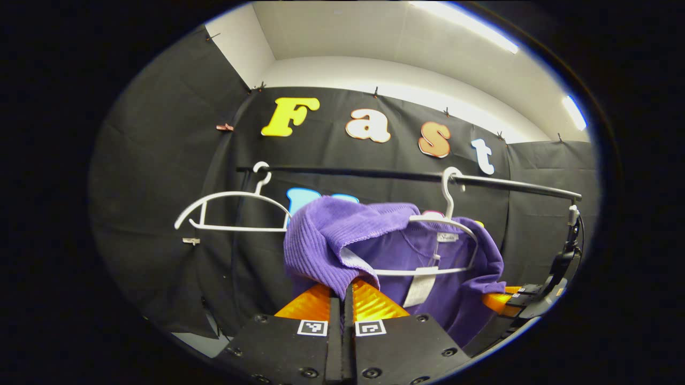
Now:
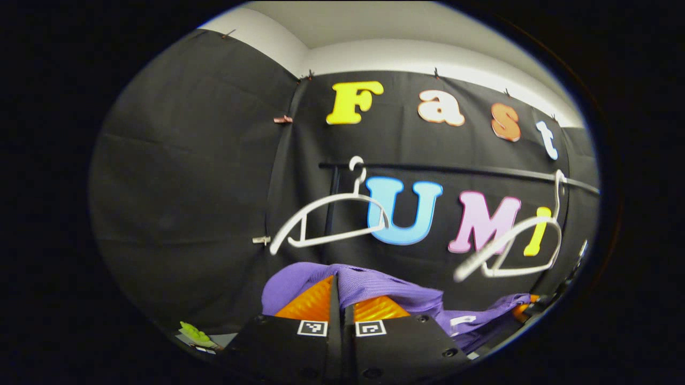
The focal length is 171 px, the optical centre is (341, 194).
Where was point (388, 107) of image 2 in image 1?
[319, 123]
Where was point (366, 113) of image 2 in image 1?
[298, 127]
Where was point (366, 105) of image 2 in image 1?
[300, 119]
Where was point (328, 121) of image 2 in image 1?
[263, 132]
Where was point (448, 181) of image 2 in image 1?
[364, 194]
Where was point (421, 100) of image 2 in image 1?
[352, 118]
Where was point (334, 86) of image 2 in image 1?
[276, 100]
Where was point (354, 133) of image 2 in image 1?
[283, 145]
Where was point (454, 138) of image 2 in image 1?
[376, 153]
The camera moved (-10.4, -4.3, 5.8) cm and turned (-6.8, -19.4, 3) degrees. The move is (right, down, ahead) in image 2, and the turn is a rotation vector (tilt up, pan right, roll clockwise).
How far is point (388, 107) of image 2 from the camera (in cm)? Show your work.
In image 1: (319, 123)
Lens distortion: too large to triangulate
Estimated depth ≈ 74.0 cm
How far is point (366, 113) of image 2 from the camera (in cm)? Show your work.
In image 1: (298, 127)
Lens distortion: too large to triangulate
Estimated depth ≈ 77.8 cm
